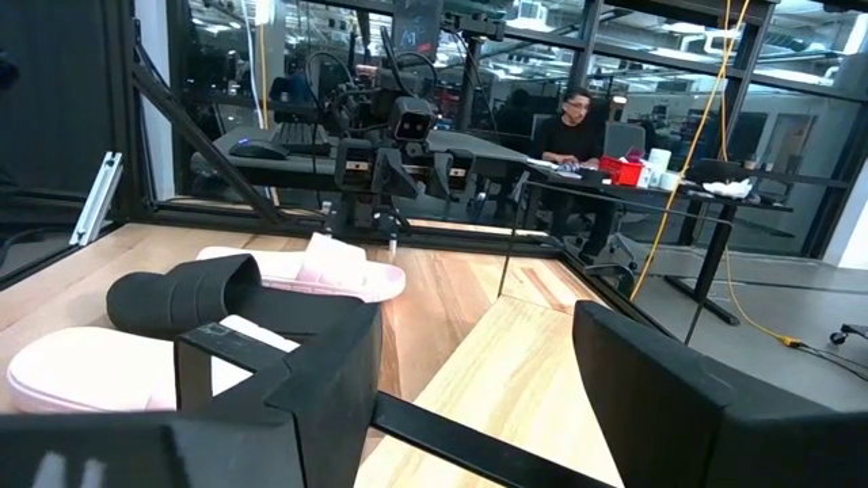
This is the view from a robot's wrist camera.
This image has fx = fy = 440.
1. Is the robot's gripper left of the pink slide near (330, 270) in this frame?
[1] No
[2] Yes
[1] No
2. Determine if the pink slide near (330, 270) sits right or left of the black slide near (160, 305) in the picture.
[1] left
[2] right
[2] right
